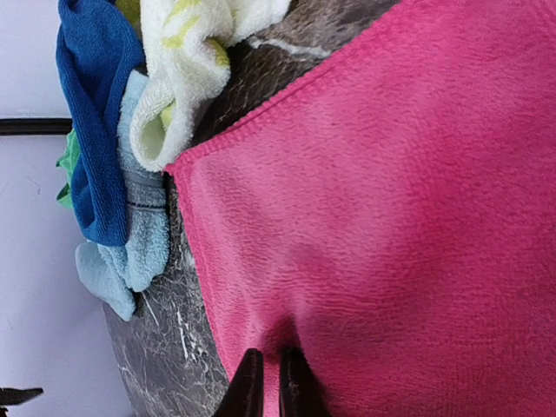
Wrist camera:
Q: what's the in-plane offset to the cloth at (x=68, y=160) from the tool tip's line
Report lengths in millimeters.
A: left by 225 mm / up by 17 mm
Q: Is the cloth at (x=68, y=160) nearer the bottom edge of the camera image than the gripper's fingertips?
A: no
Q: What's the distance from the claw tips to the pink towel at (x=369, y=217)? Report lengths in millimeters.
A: 61 mm
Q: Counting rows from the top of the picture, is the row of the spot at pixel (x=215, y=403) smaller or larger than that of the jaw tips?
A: larger
